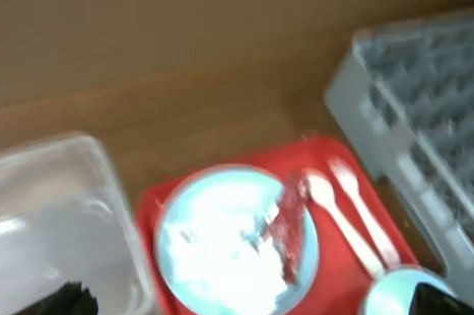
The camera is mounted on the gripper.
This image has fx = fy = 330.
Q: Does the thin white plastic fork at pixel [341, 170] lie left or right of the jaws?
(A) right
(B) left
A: (A)
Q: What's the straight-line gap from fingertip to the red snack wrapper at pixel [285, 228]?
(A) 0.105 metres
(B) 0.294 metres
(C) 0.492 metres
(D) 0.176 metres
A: (B)
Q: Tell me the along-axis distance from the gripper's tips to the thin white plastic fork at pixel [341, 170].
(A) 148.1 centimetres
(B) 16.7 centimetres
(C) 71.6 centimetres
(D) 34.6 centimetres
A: (D)
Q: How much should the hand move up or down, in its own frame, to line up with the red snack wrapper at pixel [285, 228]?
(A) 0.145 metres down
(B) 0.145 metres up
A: (A)
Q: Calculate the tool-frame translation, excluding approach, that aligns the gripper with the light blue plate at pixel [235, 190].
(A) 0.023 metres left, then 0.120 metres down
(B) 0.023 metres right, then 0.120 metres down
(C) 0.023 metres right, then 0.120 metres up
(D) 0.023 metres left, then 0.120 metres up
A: (A)
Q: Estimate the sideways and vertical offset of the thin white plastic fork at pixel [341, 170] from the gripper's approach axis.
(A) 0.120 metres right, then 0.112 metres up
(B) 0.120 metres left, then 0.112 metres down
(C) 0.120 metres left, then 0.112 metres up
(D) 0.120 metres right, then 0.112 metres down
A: (D)
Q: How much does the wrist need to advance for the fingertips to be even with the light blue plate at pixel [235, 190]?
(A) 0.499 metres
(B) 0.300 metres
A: (B)
